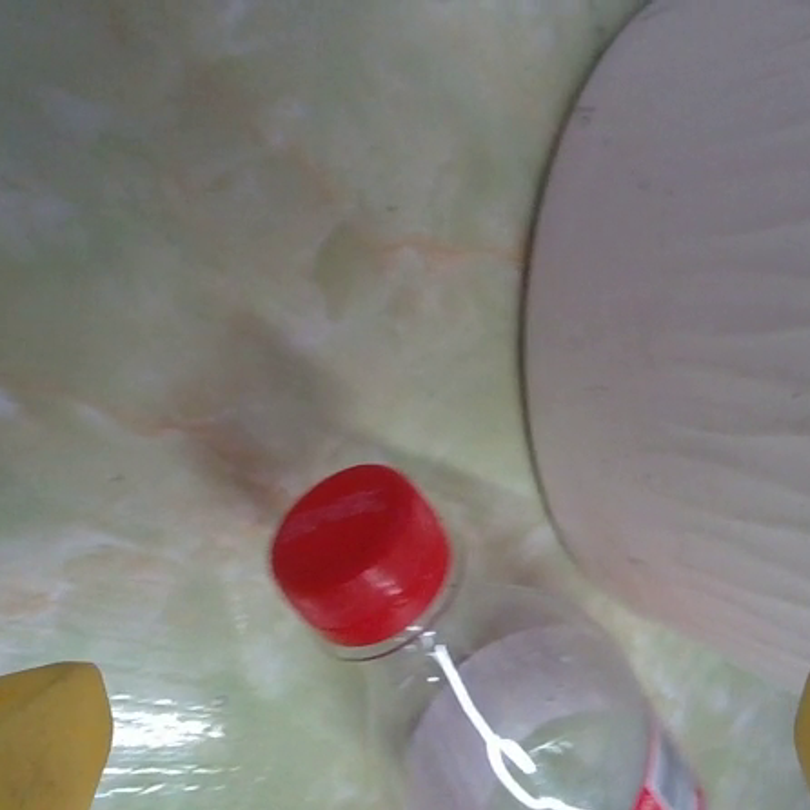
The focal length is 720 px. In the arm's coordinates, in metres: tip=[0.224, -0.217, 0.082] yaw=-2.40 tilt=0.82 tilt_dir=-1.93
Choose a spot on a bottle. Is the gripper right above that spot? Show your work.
Bottle: at (529, 758)
Where the gripper would land: (338, 599)
Offset right in the image ≈ 0.044 m
Offset up in the image ≈ -0.046 m
Image right, in the arm's axes = (cos(yaw), sin(yaw)) = (cos(-2.40), sin(-2.40)) = (-0.737, -0.675)
Image up, in the arm's axes = (-sin(yaw), cos(yaw)) = (0.675, -0.737)
Move = offset right · image right + offset up · image up = 0.044 · (-0.737, -0.675) + (-0.046) · (0.675, -0.737) = (-0.063, 0.004) m
Goal = tip + move = (0.224, -0.217) + (-0.063, 0.004) = (0.161, -0.213) m
Distance to move = √((-0.063)² + 0.004²) = 0.063 m
Lined up (within 0.02 m)? 0.063 ≥ 0.02, so no
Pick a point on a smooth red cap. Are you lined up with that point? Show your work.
Smooth red cap: at (360, 558)
Where the gripper would land: (338, 599)
Offset right in the image ≈ 0.003 m
Offset up in the image ≈ 0.007 m
Image right, in the arm's axes = (cos(yaw), sin(yaw)) = (cos(-2.40), sin(-2.40)) = (-0.737, -0.675)
Image up, in the arm's axes = (-sin(yaw), cos(yaw)) = (0.675, -0.737)
Move = offset right · image right + offset up · image up = 0.003 · (-0.737, -0.675) + 0.007 · (0.675, -0.737) = (0.003, -0.007) m
Goal = tip + move = (0.224, -0.217) + (0.003, -0.007) = (0.227, -0.224) m
Distance to move = √(0.003² + (-0.007)²) = 0.008 m
Lined up (within 0.02 m)? 0.008 < 0.02, so yes
